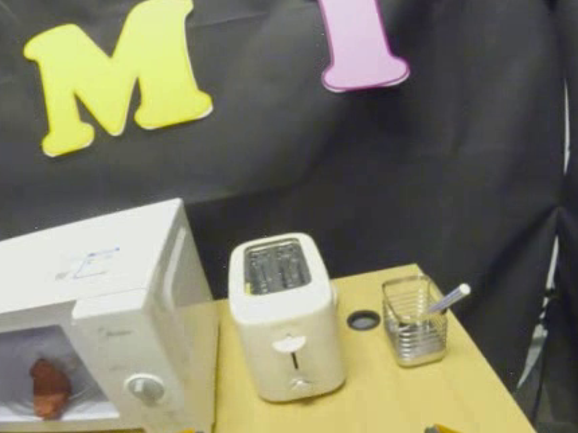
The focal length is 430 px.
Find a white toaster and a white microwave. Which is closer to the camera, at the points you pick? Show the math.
White toaster: at (282, 299), depth ≈ 50.6 cm
White microwave: at (79, 299), depth ≈ 39.5 cm
Compare the depths: 39.5 < 50.6
Closer: white microwave
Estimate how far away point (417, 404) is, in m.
0.515
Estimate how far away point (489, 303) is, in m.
1.010
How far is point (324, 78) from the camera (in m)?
0.720
